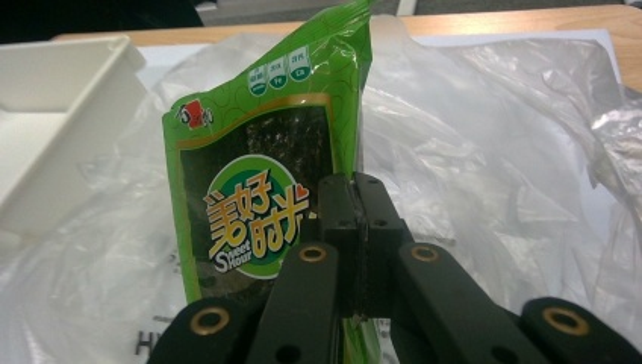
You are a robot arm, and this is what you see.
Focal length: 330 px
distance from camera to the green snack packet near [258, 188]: 12.8 cm
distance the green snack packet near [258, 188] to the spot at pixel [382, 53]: 13.1 cm
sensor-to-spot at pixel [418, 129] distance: 20.7 cm
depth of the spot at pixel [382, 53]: 20.8 cm
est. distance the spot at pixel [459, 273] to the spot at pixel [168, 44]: 49.3 cm
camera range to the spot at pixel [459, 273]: 6.4 cm
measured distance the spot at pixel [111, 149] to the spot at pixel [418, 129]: 24.5 cm
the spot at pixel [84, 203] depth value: 25.4 cm
